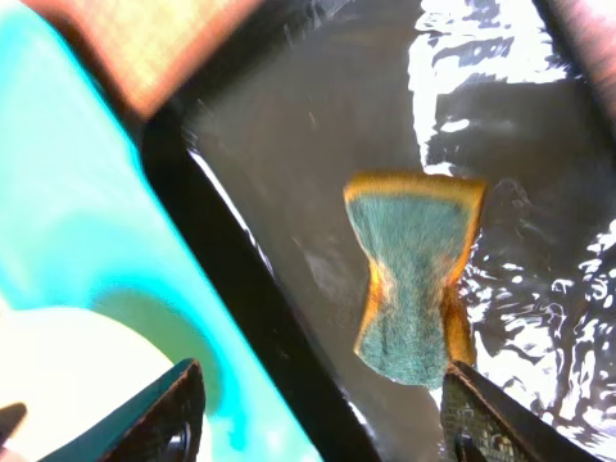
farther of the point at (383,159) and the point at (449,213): point at (383,159)
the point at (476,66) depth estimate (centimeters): 15.4
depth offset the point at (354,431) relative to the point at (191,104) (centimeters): 3.5
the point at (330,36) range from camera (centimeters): 17.7
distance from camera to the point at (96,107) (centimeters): 24.7
